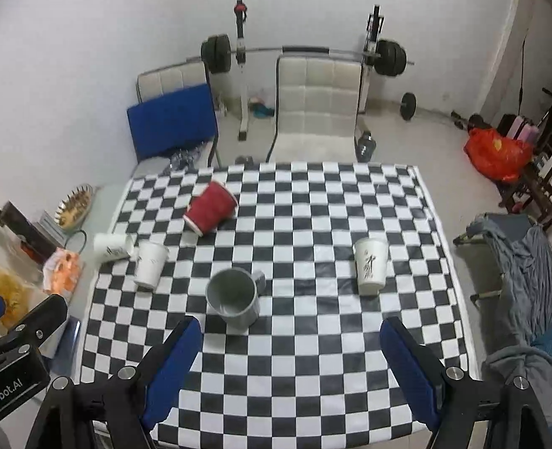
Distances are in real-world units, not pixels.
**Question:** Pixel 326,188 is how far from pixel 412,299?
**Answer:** around 0.35 meters

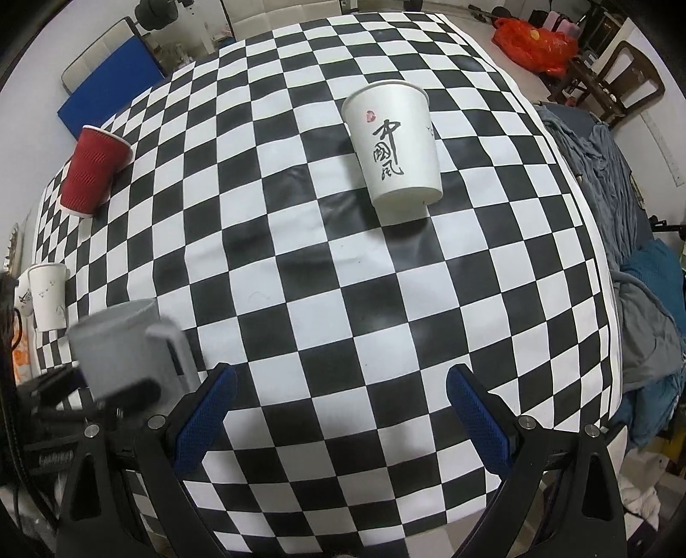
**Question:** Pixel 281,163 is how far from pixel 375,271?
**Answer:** around 0.13 meters

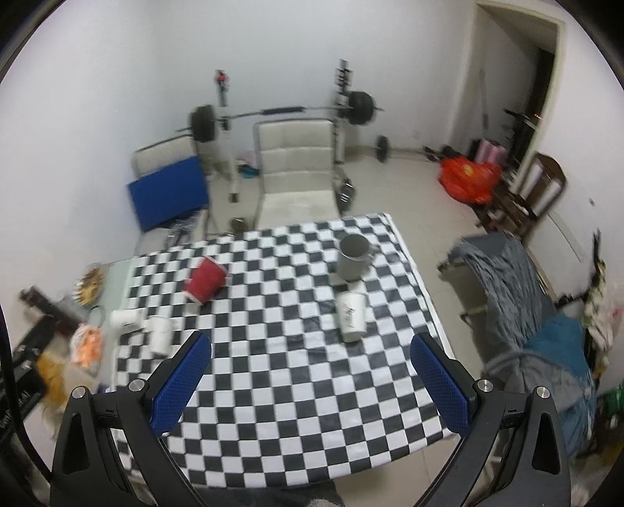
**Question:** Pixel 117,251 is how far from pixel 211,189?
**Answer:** around 1.37 meters

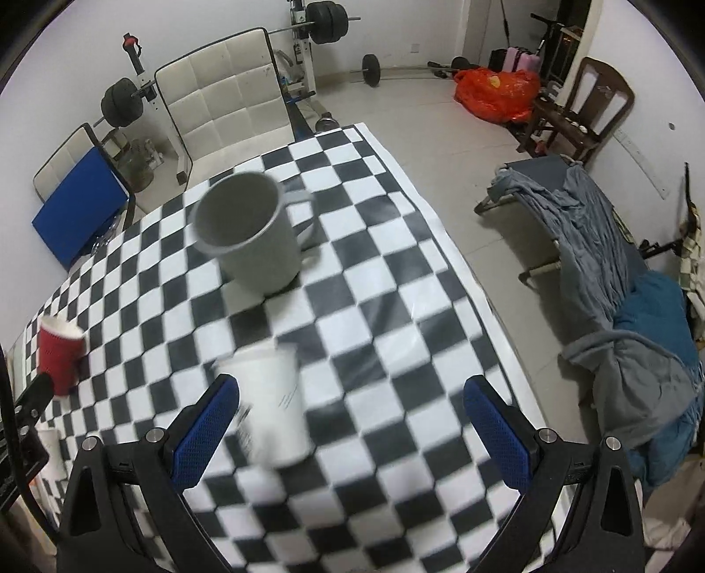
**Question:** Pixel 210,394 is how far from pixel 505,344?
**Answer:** around 0.27 meters

